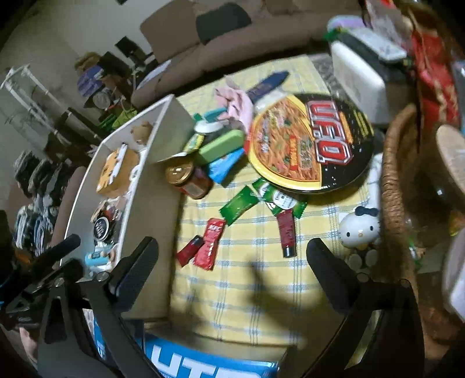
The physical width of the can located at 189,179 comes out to 0.05m.
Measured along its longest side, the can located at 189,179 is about 0.08m.
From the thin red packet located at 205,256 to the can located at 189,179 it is 0.11m.
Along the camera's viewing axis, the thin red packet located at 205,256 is 0.23m out.
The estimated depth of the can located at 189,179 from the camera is 0.26m.
